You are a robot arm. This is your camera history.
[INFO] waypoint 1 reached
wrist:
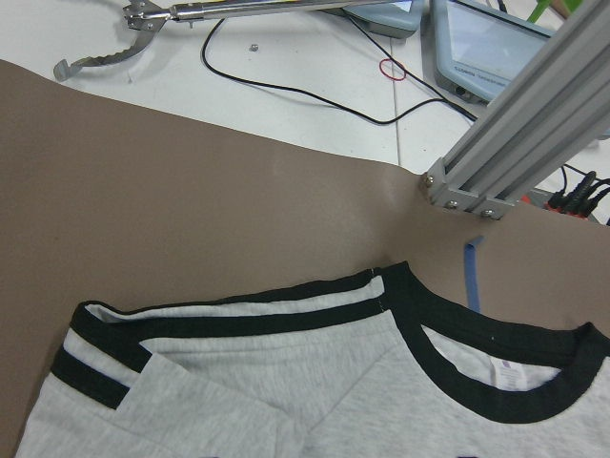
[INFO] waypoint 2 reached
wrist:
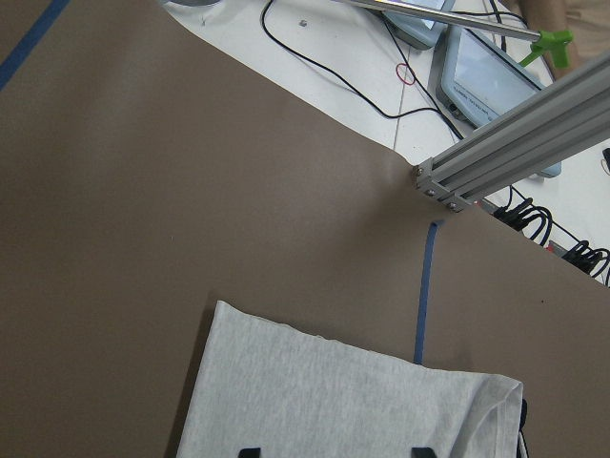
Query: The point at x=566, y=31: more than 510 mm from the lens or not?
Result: yes
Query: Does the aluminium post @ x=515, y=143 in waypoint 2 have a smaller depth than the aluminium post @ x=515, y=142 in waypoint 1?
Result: no
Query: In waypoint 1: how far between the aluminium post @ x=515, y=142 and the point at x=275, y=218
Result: approximately 167 mm
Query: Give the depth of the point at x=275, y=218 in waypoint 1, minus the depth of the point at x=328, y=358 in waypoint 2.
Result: -57 mm
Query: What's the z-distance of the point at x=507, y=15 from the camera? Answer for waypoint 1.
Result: approximately 727 mm
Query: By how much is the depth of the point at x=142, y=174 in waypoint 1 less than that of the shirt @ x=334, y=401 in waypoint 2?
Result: 63 mm
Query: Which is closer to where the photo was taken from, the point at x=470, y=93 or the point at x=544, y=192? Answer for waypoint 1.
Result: the point at x=544, y=192
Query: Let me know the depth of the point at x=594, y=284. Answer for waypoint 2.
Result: approximately 608 mm
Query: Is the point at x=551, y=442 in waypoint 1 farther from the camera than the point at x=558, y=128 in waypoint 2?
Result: no
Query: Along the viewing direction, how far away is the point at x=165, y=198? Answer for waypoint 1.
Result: approximately 287 mm
